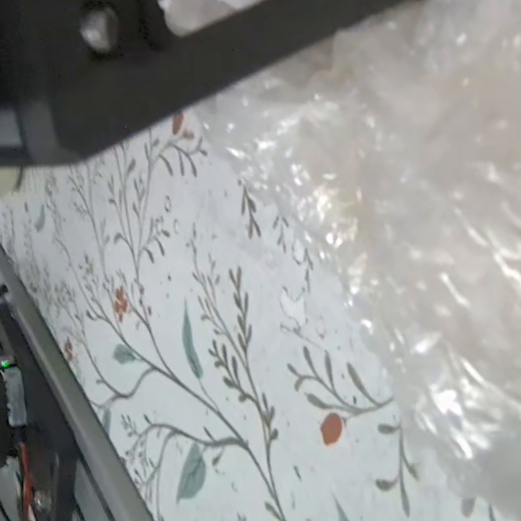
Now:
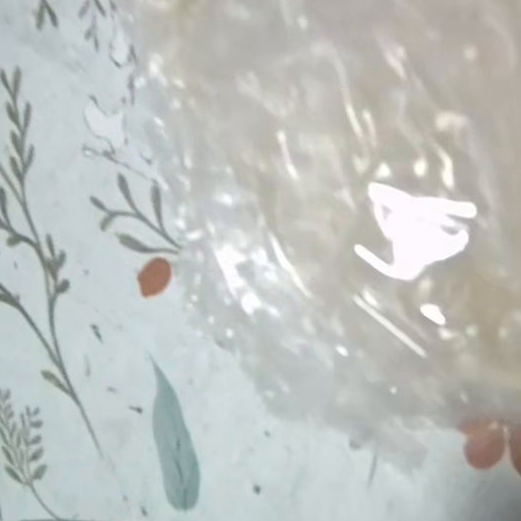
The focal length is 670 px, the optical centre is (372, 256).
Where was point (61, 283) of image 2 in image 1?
[273, 432]
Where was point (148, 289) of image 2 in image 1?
[328, 439]
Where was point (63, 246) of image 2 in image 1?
[272, 402]
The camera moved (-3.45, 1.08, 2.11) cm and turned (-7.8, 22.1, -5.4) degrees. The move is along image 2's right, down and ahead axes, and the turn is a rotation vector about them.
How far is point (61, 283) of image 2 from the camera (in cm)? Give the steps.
In image 1: (273, 432)
Lens distortion: small, but non-square pixels can throw off triangulation
Depth by eye ≈ 16.1 cm
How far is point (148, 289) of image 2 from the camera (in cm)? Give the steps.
In image 1: (328, 439)
Lens distortion: small, but non-square pixels can throw off triangulation
Depth by eye ≈ 14.6 cm
